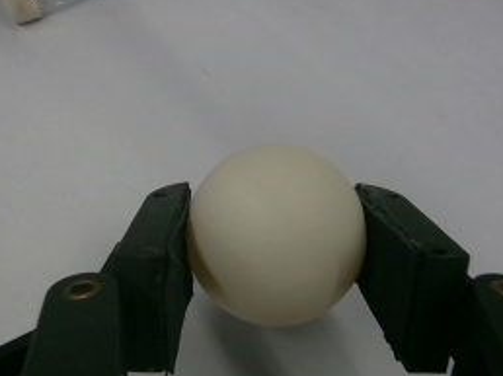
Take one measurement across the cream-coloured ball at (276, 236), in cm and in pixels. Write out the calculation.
Physical size ≈ 3.3 cm
Opposite edges: (188, 236), (365, 236)
Apparent size = 365 − 188 = 177 px
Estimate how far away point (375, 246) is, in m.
0.080
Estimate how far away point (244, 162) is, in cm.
7.9
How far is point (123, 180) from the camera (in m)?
0.141
